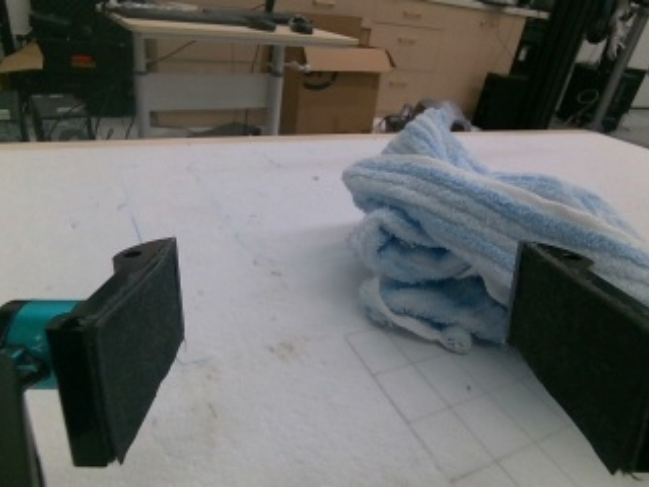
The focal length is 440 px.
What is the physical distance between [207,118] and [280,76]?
622 mm

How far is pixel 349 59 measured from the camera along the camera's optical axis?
240.6 centimetres

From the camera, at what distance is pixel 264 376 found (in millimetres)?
169

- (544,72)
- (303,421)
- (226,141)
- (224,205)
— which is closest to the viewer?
(303,421)

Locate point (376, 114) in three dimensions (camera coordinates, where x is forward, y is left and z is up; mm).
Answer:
(2915, -336, 847)

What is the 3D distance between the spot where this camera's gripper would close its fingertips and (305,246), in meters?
0.15

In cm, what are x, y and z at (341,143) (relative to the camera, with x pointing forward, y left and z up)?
(45.1, -1.7, 10.2)

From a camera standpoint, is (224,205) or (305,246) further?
(224,205)

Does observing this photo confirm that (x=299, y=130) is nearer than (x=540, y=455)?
No

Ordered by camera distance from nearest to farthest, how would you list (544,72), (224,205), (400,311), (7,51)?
(400,311) → (224,205) → (544,72) → (7,51)

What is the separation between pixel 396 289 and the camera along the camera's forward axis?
0.686ft

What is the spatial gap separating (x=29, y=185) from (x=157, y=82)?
1673mm

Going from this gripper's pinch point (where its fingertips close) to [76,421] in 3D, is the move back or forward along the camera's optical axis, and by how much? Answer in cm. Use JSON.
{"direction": "back", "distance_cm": 5.1}

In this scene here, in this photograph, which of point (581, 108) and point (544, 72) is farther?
point (581, 108)

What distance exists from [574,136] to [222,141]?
489 mm

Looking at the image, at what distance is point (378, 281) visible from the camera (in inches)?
8.20

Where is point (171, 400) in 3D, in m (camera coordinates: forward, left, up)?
(0.153, 0.054, -0.056)

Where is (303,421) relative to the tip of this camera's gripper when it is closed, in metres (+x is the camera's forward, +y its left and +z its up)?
(0.040, 0.011, -0.055)

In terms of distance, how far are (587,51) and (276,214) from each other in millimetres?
3980

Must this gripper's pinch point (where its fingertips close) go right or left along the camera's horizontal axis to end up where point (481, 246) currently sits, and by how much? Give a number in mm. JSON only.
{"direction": "right", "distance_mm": 63}

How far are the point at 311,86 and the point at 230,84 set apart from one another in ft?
1.97

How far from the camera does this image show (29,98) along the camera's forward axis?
4.989 feet

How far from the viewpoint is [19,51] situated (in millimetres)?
2202

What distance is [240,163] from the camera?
1.187 ft

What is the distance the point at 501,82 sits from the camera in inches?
113.86

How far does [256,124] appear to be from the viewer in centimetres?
239.1

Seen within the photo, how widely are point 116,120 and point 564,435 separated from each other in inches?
94.64
